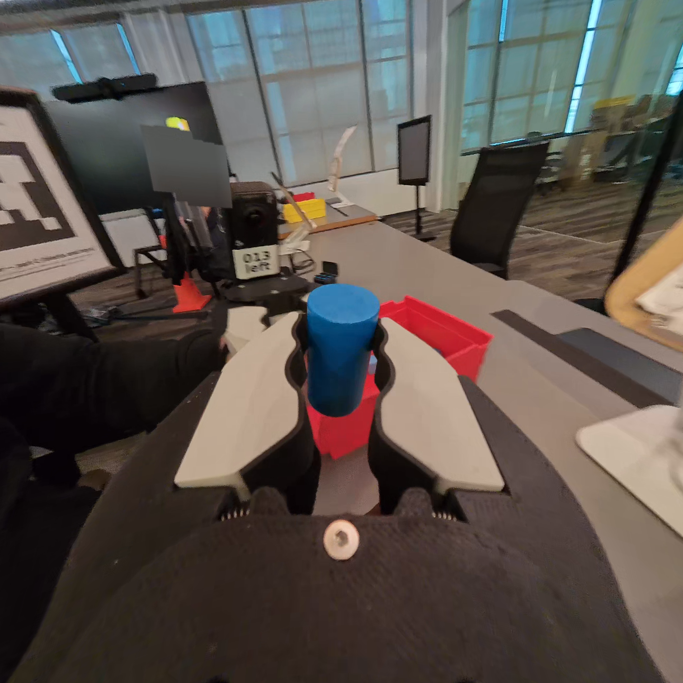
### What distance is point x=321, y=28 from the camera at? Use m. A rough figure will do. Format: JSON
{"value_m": 3.8}

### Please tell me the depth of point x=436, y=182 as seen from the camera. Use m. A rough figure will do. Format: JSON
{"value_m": 4.8}

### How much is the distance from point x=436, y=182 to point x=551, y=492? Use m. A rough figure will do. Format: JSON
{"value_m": 5.7}

